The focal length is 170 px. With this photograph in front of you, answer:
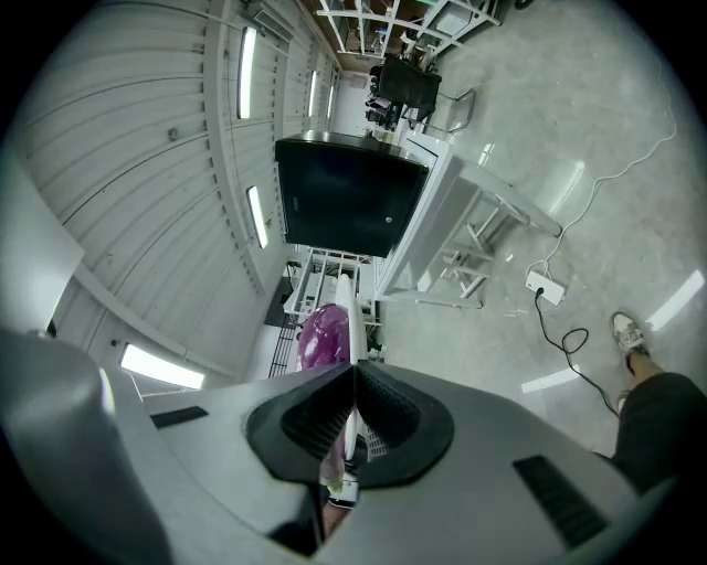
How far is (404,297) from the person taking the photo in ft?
3.051

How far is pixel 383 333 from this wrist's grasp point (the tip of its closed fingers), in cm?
319.2

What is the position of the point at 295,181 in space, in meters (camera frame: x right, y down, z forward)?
(-0.192, -0.312, 0.463)

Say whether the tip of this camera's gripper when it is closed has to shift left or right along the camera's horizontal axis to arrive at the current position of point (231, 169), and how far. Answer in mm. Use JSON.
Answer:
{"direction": "left", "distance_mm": 1852}

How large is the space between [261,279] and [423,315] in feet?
10.528

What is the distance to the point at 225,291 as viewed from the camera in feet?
7.870

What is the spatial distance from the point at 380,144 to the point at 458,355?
1.459 metres

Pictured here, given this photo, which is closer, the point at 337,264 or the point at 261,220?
the point at 261,220

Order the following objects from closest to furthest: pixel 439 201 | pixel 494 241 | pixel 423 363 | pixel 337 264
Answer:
pixel 439 201
pixel 494 241
pixel 423 363
pixel 337 264

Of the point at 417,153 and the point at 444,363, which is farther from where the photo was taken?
the point at 444,363

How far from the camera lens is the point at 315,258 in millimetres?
4443

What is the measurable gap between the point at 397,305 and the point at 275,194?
3.695 metres

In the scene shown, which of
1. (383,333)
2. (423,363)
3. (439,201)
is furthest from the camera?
(383,333)

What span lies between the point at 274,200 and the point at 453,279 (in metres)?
4.054

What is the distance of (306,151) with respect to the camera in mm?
395

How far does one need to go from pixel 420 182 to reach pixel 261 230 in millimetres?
2910

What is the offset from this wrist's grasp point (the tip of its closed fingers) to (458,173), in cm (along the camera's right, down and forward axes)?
(29.7, -35.6, 27.5)

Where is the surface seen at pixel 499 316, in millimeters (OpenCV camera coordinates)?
(894, 224, 841)

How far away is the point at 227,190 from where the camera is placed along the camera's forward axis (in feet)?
5.813

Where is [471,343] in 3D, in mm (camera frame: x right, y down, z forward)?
(834, 463, 1033)

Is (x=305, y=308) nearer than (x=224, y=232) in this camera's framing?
No

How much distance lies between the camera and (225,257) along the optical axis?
228.1 centimetres

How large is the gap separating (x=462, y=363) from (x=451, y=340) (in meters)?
0.228

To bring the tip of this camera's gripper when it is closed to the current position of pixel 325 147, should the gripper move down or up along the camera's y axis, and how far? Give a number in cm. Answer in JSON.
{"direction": "up", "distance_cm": 42.6}

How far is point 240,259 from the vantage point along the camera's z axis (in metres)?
2.696

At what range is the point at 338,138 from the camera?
0.472 m

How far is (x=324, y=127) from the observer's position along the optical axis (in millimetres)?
4034
